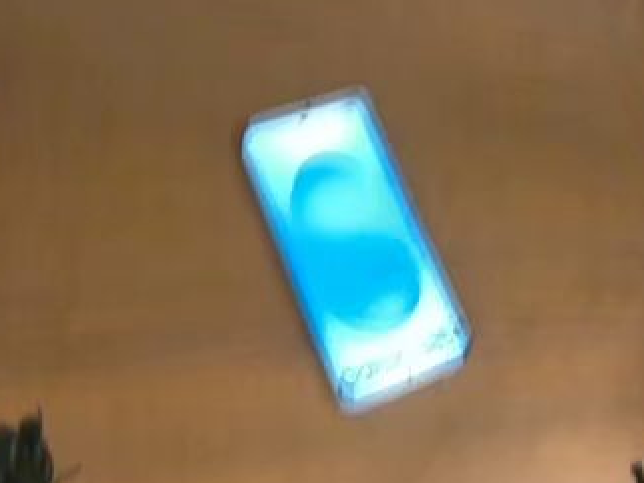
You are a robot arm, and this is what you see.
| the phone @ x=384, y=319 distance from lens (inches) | 13.2 |
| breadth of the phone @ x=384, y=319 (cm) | 7.8 |
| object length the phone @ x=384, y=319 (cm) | 16.9 |
